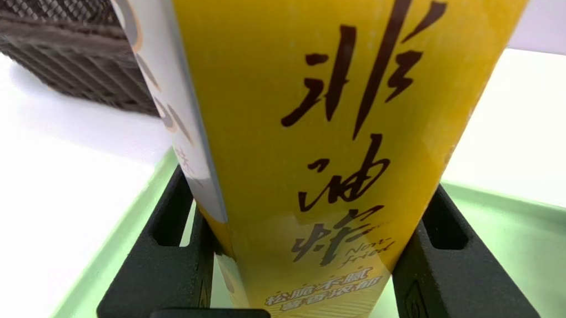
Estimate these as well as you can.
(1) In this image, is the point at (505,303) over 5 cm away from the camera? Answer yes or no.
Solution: yes
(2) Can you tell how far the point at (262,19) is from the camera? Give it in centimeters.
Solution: 4.0 cm
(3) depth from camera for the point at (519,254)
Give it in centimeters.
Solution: 20.0 cm
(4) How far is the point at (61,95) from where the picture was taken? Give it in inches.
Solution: 12.8 in
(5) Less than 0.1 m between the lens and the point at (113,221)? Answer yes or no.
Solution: no
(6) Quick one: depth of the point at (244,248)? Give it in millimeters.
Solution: 73 mm
